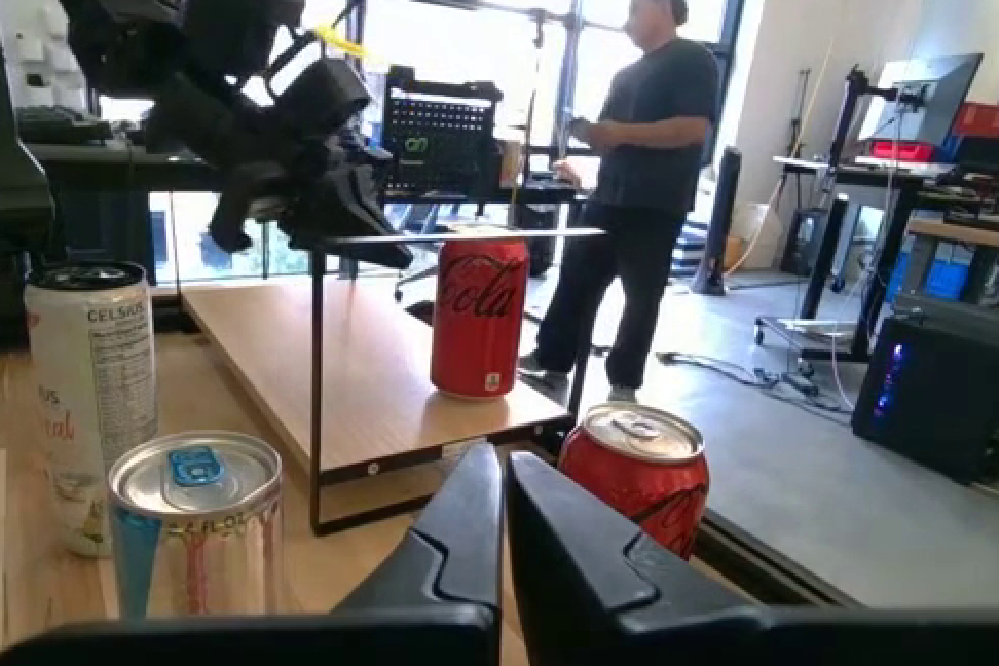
Input: If the gripper were to line up with the white can seen at (87, 297), would it shift left or right?
Output: Left.
Input: Quick one: fingertip distance to the red cola can seen at (479, 266)?
Output: 0.351 m.
Input: What's the left-right separation from the fingertips to the blue can seen at (198, 482)?
Output: 0.090 m left.
